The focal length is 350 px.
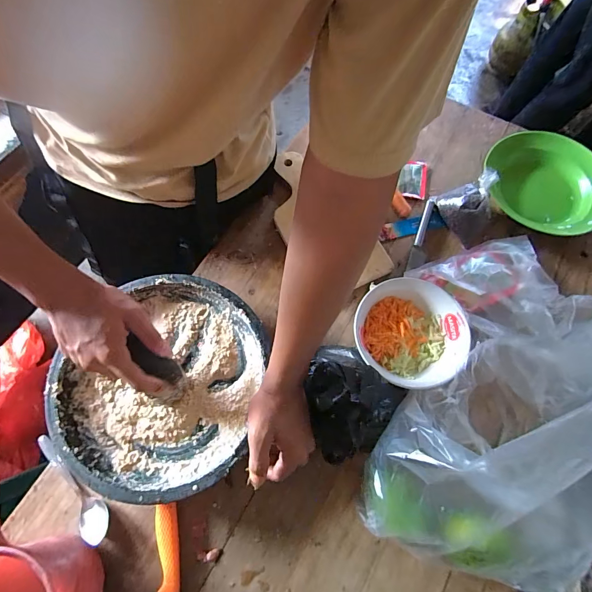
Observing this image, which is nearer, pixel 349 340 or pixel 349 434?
pixel 349 434

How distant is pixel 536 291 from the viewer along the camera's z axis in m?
0.512

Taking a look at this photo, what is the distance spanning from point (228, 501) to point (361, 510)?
0.573 feet

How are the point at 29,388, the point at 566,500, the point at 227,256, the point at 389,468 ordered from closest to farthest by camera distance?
the point at 389,468 < the point at 566,500 < the point at 227,256 < the point at 29,388

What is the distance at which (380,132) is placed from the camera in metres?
0.240

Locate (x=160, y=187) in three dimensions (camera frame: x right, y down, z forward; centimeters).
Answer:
(-17.3, -13.7, 44.1)

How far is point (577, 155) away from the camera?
632 mm

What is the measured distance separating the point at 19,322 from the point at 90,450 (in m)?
0.907

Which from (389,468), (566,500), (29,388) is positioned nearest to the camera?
(389,468)

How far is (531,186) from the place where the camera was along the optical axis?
0.660m

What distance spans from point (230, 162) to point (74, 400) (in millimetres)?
373

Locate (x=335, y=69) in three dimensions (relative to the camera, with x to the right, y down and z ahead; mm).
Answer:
(25, -143, 224)

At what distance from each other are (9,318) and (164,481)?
3.215 feet

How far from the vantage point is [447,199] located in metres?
0.607

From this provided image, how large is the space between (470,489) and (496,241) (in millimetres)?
395

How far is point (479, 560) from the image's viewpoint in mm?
393

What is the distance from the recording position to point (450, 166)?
66.4cm

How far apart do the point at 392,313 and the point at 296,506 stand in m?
0.297

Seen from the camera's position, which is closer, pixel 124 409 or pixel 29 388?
pixel 124 409

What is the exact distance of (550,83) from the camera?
4.121ft

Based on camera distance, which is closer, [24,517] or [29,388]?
[24,517]

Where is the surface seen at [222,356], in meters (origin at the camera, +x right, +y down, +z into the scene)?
(-0.102, 0.084, 0.477)

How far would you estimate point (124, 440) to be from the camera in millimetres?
437
